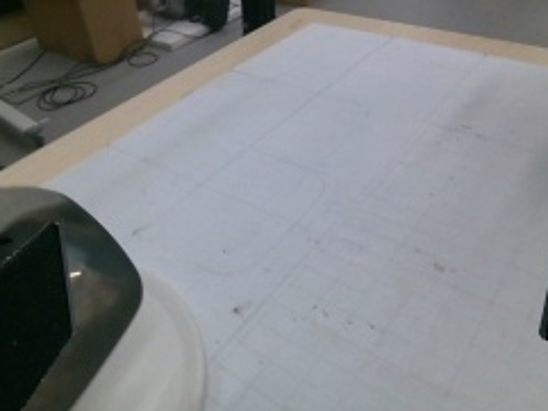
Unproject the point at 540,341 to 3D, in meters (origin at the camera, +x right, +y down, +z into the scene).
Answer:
(0.163, 0.084, 0.305)

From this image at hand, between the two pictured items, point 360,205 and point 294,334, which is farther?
point 360,205

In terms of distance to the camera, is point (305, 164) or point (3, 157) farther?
point (3, 157)

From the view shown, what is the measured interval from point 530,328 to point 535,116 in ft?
0.91

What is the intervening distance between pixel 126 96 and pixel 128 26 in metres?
0.50

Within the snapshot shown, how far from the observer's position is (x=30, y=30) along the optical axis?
8.612 feet

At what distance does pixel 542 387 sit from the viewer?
11.10 inches

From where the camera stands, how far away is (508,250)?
0.37 meters

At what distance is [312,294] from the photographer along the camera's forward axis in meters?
0.34

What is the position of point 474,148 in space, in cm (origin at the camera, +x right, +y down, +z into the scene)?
(18.7, -5.3, 47.0)

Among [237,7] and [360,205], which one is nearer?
[360,205]

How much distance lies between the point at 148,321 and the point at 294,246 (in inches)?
4.83

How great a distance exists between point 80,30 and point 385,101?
6.638 ft

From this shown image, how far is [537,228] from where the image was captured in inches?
15.08

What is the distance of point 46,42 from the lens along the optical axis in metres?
2.45

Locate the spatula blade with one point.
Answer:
(105, 271)

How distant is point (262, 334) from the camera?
0.32 m

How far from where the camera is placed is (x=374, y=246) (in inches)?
14.75
